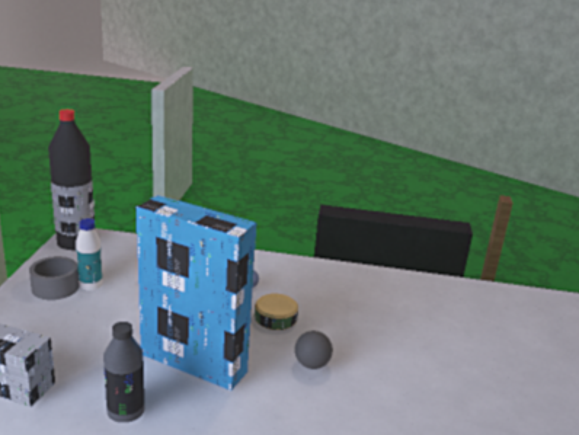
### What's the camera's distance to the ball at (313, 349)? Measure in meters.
The depth is 1.119 m.

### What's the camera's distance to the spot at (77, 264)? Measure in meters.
The depth is 1.315 m.

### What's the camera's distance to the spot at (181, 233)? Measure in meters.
The depth is 1.009 m.

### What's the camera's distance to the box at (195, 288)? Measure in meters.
The depth is 1.037 m.

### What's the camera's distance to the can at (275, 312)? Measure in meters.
The depth is 1.247 m.

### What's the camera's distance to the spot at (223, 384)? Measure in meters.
The depth is 1.088 m.

